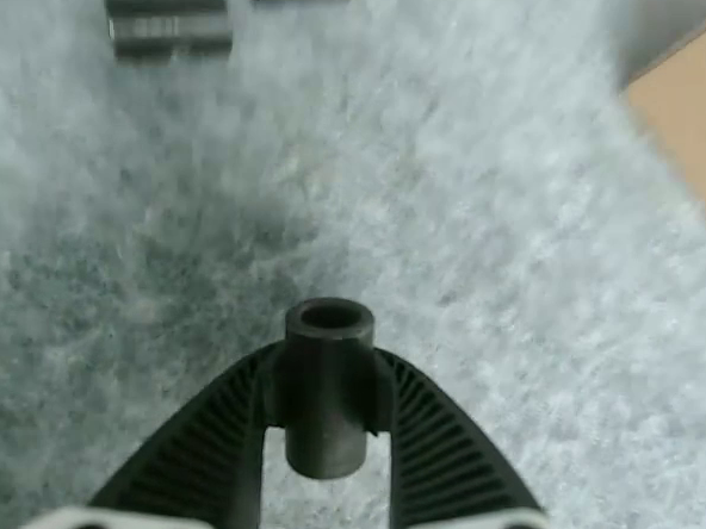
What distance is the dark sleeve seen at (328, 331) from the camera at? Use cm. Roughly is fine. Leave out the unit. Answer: 11
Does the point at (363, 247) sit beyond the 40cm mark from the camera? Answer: no
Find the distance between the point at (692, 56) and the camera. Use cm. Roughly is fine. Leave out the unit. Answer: 18
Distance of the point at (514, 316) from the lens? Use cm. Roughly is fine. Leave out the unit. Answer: 18
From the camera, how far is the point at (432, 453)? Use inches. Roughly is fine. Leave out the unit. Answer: 4
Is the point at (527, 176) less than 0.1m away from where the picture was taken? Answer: no
